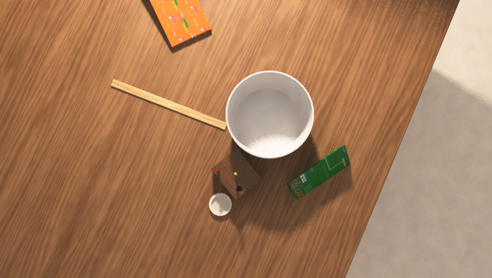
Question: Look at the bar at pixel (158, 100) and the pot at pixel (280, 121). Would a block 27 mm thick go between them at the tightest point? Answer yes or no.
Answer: No

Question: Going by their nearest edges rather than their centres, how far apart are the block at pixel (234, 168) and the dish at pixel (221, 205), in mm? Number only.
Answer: 9

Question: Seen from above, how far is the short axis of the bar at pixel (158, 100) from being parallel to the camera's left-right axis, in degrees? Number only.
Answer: 65

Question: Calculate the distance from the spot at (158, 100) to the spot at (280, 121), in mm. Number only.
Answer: 289

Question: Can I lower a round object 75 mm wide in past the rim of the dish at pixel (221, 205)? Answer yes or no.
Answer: No

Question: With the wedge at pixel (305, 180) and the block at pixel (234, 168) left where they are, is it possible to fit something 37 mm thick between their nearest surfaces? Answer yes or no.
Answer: Yes

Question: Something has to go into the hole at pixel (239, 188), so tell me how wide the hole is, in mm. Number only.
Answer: 13

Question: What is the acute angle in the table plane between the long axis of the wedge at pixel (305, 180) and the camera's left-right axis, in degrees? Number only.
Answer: 34

